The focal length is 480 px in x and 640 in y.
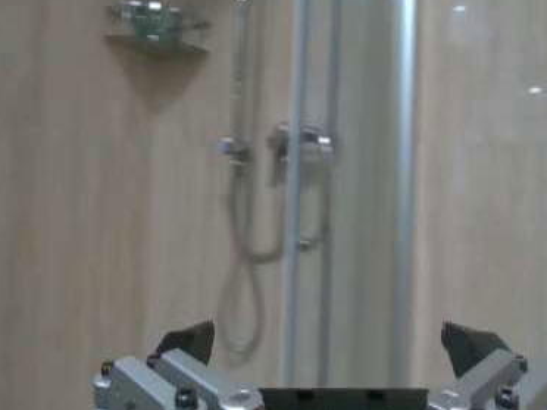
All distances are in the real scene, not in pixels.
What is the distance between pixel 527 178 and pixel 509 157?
50mm

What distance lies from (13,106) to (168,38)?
46.0 cm

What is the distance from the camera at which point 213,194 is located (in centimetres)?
147.5

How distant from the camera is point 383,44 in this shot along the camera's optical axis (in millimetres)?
1140

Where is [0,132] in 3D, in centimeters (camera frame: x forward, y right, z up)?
(121.7, -66.8, 13.5)

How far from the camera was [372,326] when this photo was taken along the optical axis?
118.0cm

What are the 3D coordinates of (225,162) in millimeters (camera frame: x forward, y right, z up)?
(1454, -140, 99)

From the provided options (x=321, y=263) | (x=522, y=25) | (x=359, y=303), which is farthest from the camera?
(x=359, y=303)

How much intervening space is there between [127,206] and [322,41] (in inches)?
36.23

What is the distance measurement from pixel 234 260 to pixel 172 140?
15.03 inches

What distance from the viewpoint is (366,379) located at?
46.51 inches

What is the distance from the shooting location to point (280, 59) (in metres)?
1.364

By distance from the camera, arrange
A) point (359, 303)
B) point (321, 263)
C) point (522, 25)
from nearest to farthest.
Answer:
1. point (321, 263)
2. point (522, 25)
3. point (359, 303)

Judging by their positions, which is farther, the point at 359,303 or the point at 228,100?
the point at 228,100

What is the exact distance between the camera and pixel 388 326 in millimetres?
1145

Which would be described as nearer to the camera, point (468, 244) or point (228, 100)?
point (468, 244)

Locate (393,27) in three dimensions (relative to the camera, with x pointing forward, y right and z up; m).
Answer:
(1.137, 0.294, 0.327)

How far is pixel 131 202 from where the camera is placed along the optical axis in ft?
5.077

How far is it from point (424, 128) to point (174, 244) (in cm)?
82.9

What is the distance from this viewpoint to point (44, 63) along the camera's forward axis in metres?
1.306

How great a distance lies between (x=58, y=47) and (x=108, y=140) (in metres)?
0.243

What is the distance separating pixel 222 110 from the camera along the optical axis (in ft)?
4.821

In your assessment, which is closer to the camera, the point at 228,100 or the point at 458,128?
the point at 458,128
